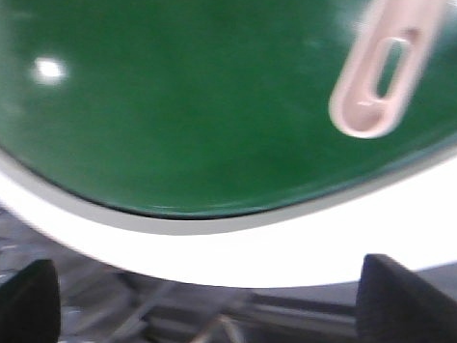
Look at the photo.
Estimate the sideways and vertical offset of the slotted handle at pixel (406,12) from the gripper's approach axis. right by 0.09 metres and up by 0.06 metres
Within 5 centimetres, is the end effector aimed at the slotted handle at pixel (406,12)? no
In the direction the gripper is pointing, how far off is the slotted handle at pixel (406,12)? 0.12 metres
